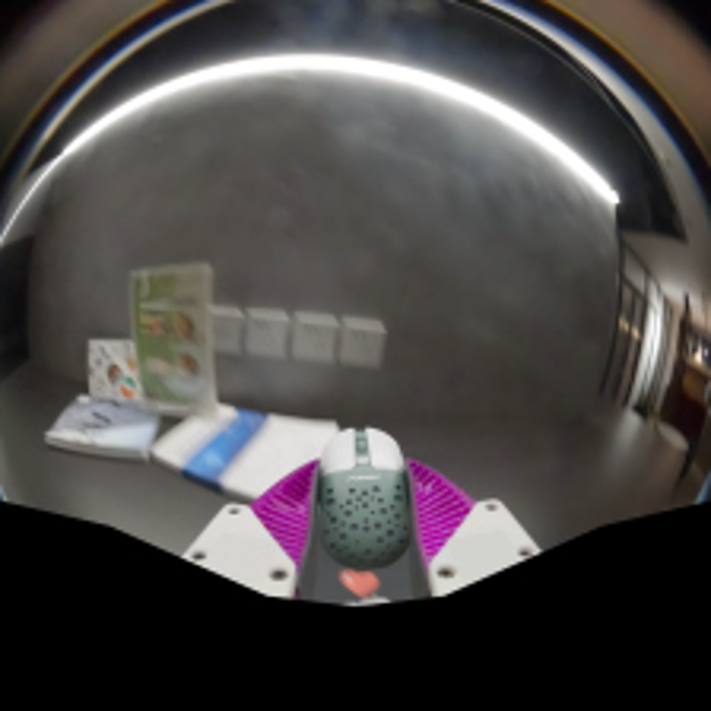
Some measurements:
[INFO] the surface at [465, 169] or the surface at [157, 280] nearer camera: surface at [157, 280]
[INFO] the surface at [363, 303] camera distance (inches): 23.1
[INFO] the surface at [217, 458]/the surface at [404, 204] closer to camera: surface at [217, 458]
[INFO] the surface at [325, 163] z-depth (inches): 19.5
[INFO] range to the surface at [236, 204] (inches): 19.5
